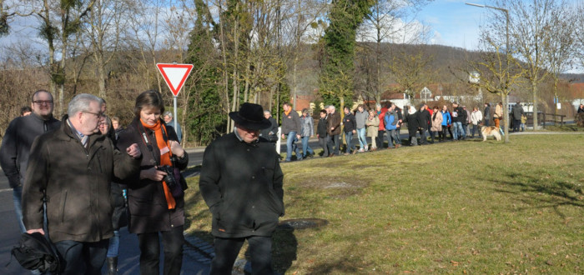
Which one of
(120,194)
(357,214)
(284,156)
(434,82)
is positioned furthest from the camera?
(434,82)

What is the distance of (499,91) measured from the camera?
21.5 metres

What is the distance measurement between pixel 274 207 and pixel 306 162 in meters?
12.9

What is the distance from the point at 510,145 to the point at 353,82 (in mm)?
23357

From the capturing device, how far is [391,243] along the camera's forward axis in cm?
690

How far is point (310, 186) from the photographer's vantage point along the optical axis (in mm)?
12008

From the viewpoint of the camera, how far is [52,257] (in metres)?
3.73

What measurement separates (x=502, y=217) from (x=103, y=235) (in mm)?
5853

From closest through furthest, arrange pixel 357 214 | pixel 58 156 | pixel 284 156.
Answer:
pixel 58 156
pixel 357 214
pixel 284 156

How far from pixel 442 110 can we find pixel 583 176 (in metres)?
13.8

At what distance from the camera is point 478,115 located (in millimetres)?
27391

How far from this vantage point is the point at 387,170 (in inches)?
549

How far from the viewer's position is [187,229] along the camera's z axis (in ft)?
28.8

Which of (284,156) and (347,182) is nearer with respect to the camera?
(347,182)

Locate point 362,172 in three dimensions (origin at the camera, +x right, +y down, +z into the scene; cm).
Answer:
(172, 87, 1371)

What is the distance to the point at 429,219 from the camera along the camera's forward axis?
815 centimetres

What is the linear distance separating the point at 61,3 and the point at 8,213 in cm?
2005

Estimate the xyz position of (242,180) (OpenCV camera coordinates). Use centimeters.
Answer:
(-40, 35, 454)

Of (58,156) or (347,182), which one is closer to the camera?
(58,156)

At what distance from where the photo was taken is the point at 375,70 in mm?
48812

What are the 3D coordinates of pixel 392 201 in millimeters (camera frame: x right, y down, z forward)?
(1740, 1105, 9711)

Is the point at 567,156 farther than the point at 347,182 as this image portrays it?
Yes

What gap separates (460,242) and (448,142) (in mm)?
17346
